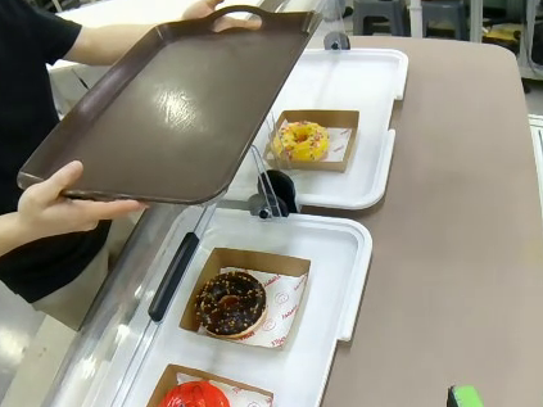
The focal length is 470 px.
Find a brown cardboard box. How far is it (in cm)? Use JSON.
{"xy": [343, 118], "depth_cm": 77.0}
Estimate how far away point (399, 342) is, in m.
0.54
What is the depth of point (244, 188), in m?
0.72
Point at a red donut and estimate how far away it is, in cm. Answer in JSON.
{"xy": [206, 403], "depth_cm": 50.5}
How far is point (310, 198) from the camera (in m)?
0.67
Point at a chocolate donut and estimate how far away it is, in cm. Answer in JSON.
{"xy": [231, 303], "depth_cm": 58.7}
